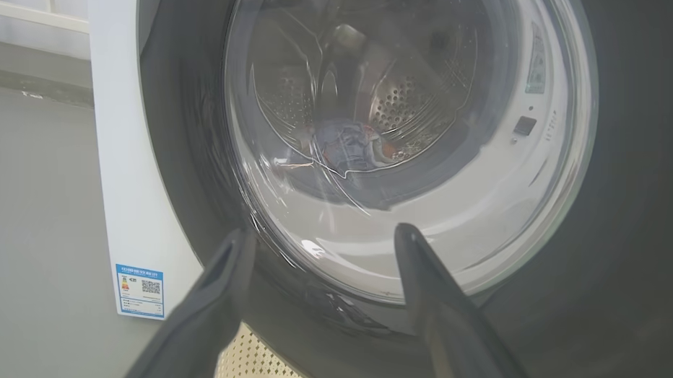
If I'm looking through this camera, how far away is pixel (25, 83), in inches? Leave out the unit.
42.4
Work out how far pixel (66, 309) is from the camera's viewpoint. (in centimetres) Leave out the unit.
56.7
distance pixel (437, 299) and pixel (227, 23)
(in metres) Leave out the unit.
0.341
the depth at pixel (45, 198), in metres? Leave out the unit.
0.773
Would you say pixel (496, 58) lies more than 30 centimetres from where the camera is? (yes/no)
yes
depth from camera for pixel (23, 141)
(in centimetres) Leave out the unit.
91.8
